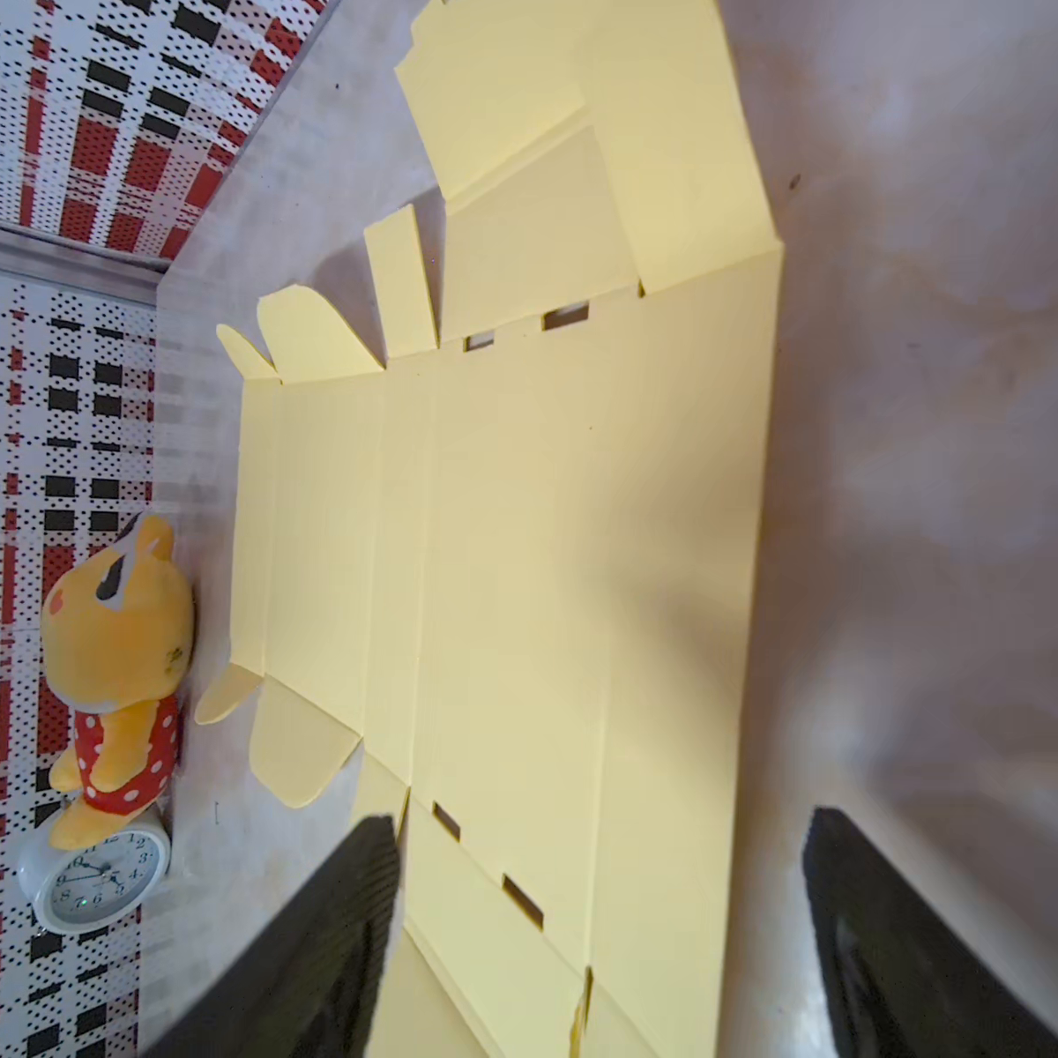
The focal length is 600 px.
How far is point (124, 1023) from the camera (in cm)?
59.2
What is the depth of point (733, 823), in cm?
11.4
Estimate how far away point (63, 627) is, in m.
0.37
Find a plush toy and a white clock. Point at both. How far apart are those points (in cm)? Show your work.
Plush toy: at (121, 604), depth: about 37.3 cm
White clock: at (85, 887), depth: about 44.4 cm
Offset across the image: about 22.4 cm
Depth offset = 44.4 - 37.3 = 7.1 cm
Total distance = sqrt(offset across the image^2 + depth offset^2) = sqrt(22.4^2 + 7.1^2) = 23.5 cm
